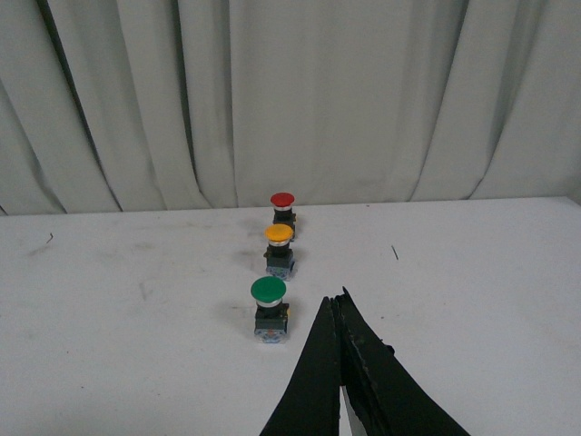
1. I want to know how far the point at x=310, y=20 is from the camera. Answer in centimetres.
49.8 cm
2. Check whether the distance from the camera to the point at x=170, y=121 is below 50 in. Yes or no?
Yes
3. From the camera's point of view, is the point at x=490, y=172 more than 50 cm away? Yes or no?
Yes
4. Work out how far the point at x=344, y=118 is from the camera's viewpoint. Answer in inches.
22.9 in
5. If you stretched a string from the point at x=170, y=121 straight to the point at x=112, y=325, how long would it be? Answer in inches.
12.3 in
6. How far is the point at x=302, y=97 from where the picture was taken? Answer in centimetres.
55.9 cm
